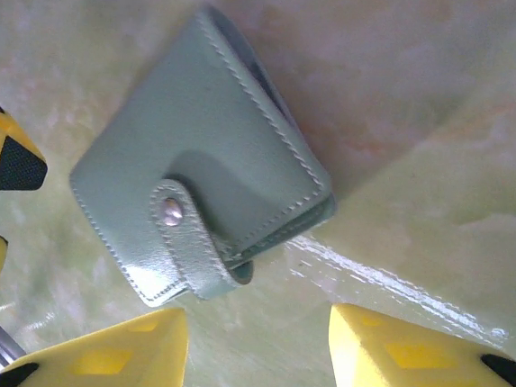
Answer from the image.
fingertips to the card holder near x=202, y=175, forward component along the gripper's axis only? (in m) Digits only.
0.039
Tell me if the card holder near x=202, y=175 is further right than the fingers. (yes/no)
No.
